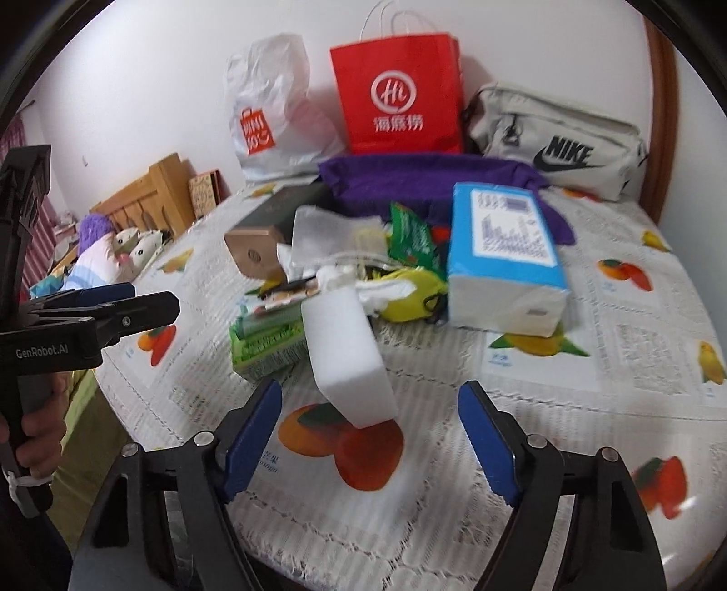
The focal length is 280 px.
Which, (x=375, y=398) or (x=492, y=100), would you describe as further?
(x=492, y=100)

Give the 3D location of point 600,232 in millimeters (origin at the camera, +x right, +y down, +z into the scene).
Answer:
(324, -108, 282)

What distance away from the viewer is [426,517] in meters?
0.123

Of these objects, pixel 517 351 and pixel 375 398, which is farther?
pixel 517 351

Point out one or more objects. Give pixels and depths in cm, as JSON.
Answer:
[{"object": "purple towel", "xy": [432, 181], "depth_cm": 41.4}, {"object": "blue tissue box", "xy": [505, 254], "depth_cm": 18.0}, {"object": "green tissue pack", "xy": [268, 341], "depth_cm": 19.7}, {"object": "white sponge block", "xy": [350, 355], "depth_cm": 11.4}]

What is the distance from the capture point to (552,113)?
31.4 centimetres

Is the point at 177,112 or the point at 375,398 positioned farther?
the point at 177,112

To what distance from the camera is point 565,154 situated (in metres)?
0.336

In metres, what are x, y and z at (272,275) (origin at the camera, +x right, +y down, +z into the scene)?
(-0.104, -0.036, 0.287)

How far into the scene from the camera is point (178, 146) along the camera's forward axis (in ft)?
2.412

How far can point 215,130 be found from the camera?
664 millimetres

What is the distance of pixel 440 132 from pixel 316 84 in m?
0.345

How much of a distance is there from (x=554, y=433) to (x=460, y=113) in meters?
0.520

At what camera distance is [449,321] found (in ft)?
0.698

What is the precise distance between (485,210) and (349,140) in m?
0.454

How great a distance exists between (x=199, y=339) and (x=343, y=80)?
0.513 metres

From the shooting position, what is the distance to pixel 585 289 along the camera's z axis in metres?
0.218

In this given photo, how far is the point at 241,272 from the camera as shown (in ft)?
0.997
